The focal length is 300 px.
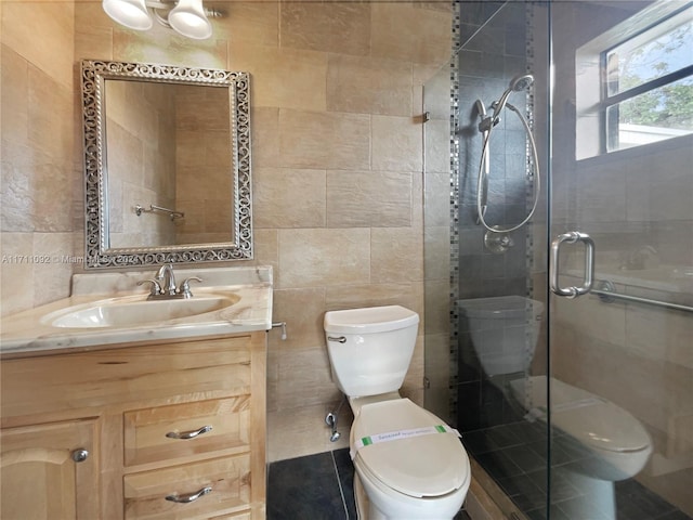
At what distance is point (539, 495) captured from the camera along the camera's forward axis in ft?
3.76

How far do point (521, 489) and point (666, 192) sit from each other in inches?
52.4

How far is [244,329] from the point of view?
0.82 meters

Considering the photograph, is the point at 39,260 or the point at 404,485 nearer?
the point at 404,485

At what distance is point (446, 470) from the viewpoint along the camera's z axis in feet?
3.04

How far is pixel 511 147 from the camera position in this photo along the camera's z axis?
4.77 feet

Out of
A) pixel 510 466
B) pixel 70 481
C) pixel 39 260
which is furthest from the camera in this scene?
pixel 510 466

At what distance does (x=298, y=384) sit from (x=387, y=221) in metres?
0.92

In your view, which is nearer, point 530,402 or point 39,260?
point 39,260

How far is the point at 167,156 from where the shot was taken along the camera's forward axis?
4.26 ft

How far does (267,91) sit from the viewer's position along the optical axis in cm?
139

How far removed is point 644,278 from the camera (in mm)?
1277

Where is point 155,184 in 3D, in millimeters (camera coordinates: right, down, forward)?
(-832, -328, 1307)

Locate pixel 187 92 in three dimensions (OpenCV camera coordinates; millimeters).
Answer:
(-697, -735, 1317)

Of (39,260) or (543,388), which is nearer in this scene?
(39,260)

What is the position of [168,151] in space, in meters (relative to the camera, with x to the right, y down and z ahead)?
(-0.77, -0.47, 1.30)

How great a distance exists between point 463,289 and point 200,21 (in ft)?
5.46

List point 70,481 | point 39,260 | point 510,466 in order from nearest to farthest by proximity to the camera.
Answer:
1. point 70,481
2. point 39,260
3. point 510,466

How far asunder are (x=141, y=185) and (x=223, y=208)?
345mm

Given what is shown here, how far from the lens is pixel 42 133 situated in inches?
41.9

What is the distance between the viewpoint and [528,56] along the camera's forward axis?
1.39 m

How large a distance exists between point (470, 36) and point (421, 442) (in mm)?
1979

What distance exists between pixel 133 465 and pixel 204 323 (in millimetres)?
418
